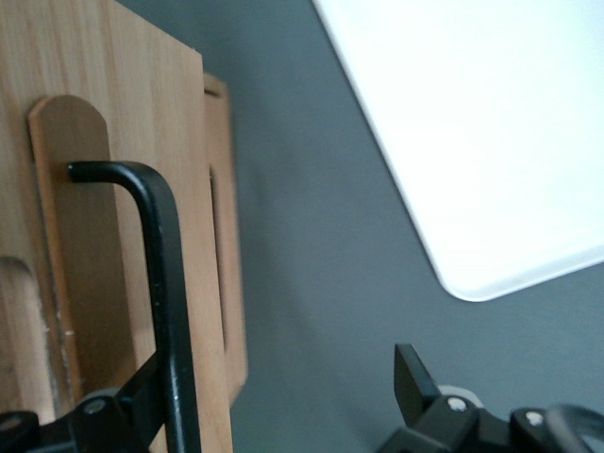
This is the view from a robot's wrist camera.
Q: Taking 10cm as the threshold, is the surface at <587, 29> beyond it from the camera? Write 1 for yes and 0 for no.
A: 1
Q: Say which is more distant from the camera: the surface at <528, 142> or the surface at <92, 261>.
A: The surface at <528, 142>
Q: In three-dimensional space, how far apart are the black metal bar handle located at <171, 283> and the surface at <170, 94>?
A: About 11.2cm
